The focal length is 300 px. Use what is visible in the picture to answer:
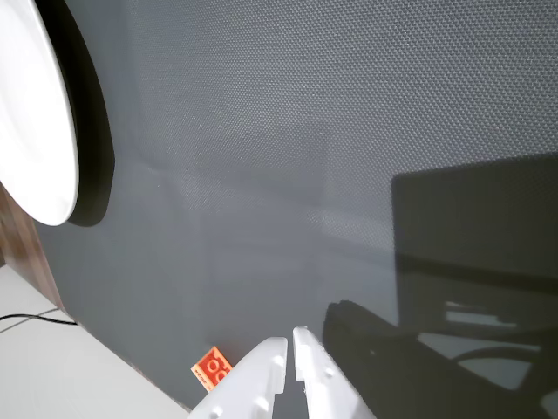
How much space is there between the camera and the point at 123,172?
192 mm

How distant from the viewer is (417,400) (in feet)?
0.399

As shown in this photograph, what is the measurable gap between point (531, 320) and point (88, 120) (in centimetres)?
23.6

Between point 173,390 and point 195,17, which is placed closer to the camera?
point 195,17

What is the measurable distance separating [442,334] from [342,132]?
0.078 metres

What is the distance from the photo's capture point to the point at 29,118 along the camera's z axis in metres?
0.225

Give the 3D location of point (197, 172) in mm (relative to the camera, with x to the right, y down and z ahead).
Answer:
(-29, -28, 151)

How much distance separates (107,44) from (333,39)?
12.4 centimetres

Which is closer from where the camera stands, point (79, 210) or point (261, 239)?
point (261, 239)

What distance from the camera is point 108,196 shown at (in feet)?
0.708

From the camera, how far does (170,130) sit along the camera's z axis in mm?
152

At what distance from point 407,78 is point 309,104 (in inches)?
1.22

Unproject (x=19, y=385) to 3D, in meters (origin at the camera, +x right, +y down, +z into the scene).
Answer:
(-0.273, 0.181, 0.349)

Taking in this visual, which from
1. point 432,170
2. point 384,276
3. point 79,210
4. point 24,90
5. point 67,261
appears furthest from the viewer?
point 67,261

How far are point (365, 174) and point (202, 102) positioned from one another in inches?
3.04

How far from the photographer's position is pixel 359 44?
8.9 centimetres

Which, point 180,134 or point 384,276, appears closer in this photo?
point 384,276

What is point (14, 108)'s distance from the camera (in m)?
0.233

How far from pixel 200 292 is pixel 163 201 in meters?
0.061

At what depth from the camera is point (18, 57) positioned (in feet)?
0.657

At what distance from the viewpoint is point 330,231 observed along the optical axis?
118 mm

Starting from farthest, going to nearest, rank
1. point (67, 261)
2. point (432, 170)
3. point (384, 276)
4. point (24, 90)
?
1. point (67, 261)
2. point (24, 90)
3. point (384, 276)
4. point (432, 170)

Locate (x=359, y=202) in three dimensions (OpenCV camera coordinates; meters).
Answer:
(0.037, -0.009, 0.106)
